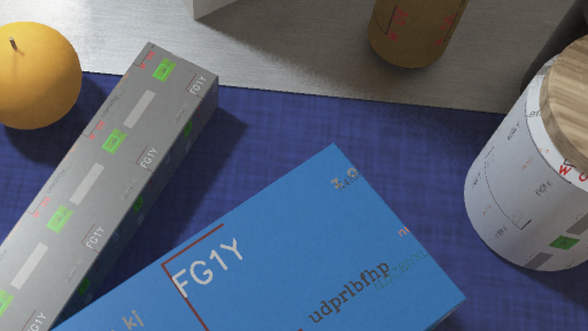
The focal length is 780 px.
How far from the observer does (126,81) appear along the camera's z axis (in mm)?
456

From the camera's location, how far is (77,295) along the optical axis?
41.0 cm

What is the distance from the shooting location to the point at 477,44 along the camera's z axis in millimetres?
532

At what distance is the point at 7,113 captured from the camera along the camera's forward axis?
0.438m

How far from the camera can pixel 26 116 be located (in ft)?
1.446

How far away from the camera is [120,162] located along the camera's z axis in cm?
43.4

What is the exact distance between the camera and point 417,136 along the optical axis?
1.646 ft

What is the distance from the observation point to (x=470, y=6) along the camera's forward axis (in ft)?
1.785

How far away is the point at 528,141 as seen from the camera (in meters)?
0.384
